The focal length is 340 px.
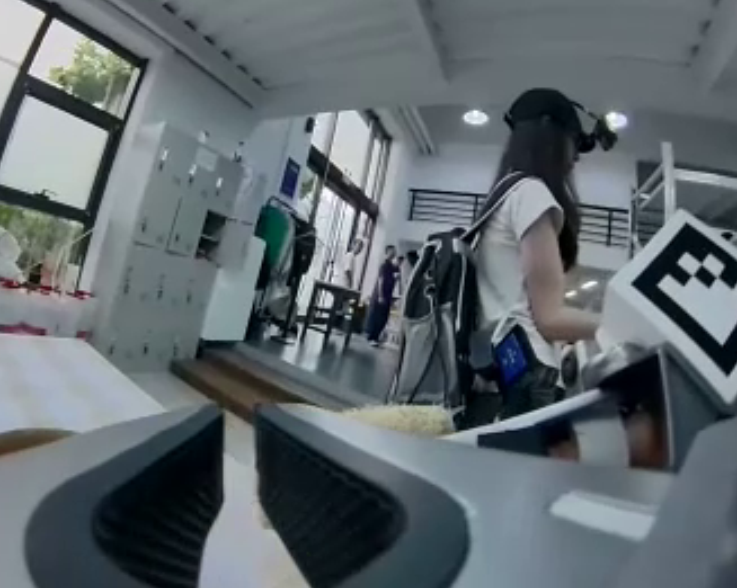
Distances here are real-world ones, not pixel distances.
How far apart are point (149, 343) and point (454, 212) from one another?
14.668ft

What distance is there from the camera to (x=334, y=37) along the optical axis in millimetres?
2254

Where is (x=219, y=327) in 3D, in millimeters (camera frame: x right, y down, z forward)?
(-1268, 326, 2789)

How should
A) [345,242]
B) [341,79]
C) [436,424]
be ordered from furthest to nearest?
1. [345,242]
2. [341,79]
3. [436,424]

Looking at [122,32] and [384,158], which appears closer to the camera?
[122,32]

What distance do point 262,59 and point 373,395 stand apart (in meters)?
3.08

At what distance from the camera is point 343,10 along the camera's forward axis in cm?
194.4

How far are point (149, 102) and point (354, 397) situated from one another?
286.4 cm

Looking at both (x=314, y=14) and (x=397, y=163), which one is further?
(x=397, y=163)

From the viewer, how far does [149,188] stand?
6.051 ft

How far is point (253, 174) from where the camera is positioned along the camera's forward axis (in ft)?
9.15

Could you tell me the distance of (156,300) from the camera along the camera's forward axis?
2119 mm

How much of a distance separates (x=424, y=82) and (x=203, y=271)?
235.0cm

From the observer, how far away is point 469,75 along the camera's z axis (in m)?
2.38

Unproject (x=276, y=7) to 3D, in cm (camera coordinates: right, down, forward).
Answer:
(-51.3, -207.8, 191.4)

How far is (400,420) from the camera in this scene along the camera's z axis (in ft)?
0.56

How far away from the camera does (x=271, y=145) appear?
351.3 cm

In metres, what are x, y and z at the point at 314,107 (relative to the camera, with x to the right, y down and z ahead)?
(-0.413, -1.730, 2.871)

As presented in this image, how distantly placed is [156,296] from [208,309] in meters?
0.57

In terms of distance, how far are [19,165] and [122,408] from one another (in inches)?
100.38

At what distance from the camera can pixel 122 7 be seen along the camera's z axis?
1.51 meters

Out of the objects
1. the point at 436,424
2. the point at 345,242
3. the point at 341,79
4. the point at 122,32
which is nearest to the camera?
the point at 436,424

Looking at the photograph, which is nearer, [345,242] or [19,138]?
[19,138]
